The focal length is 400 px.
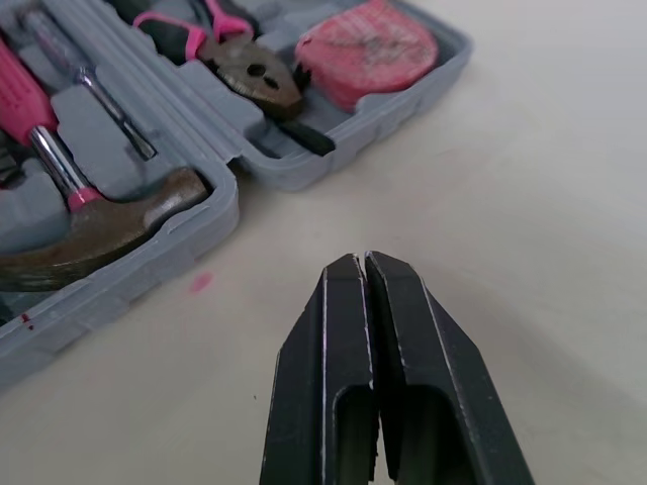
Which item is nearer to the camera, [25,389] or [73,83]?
[25,389]

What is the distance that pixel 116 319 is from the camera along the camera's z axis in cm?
14.1

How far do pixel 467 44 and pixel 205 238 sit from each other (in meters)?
0.15

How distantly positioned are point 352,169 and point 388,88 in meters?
0.04

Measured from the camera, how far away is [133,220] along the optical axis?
5.45 inches

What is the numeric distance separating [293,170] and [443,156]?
2.87 inches

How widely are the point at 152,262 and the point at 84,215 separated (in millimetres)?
33

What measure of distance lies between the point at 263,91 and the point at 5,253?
0.12 m

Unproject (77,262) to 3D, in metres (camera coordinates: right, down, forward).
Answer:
(-0.081, 0.007, 0.128)

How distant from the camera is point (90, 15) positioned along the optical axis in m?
0.20

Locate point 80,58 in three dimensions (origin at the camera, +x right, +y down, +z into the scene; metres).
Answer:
(-0.117, -0.090, 0.187)

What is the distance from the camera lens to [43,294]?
0.13 metres

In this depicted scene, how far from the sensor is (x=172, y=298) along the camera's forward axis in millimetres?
145

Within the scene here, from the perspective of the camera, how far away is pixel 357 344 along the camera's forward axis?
0.06m

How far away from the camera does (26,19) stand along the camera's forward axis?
205mm

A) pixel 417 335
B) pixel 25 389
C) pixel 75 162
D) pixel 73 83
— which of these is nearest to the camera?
pixel 417 335

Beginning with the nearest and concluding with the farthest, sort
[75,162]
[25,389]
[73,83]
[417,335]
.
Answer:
[417,335] → [25,389] → [75,162] → [73,83]

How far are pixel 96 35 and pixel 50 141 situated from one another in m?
0.07

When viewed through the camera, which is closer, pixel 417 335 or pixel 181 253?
pixel 417 335

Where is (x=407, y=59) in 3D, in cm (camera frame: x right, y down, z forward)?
(4.0, -8.5, 18.0)

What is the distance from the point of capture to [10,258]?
0.13 m

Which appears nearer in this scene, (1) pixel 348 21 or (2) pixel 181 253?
(2) pixel 181 253

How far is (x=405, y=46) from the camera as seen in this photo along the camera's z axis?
7.24 inches
